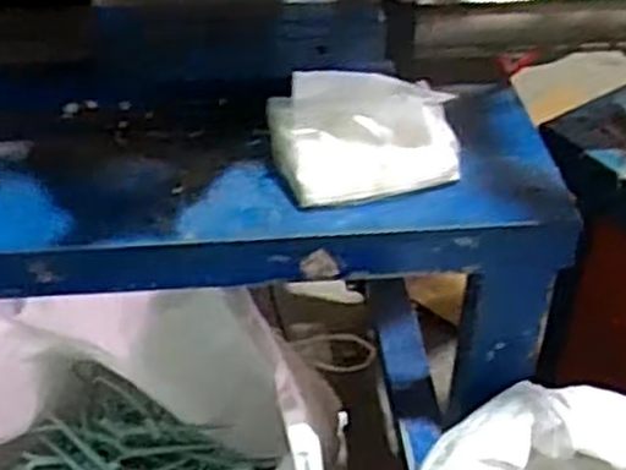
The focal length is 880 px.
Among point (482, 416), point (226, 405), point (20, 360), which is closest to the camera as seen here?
point (482, 416)

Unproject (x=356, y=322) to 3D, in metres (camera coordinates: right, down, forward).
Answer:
(0.070, 0.141, 1.412)

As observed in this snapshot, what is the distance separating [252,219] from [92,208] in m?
0.110

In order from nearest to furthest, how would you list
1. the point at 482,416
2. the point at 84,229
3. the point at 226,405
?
1. the point at 84,229
2. the point at 482,416
3. the point at 226,405

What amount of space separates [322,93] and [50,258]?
21.3 centimetres

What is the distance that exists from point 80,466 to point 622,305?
563mm

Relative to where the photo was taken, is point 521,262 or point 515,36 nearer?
point 521,262

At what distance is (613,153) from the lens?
790mm

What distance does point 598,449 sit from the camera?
2.265ft

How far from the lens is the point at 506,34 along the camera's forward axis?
72.6 centimetres

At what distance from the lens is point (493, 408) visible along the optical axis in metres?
0.675

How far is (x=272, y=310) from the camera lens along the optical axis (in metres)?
1.285

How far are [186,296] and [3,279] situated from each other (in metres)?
0.287

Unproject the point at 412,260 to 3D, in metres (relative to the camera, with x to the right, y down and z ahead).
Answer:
(0.070, 0.017, 0.611)

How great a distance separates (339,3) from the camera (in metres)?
0.614

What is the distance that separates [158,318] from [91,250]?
281 millimetres

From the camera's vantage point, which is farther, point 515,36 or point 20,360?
point 20,360

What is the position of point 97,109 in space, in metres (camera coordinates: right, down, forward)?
(-0.166, -0.096, 0.675)

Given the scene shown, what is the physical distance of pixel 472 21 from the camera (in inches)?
28.02

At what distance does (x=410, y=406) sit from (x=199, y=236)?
0.617 metres

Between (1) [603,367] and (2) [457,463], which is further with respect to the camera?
(1) [603,367]

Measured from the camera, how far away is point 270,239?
587 millimetres

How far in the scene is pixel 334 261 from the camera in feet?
1.967
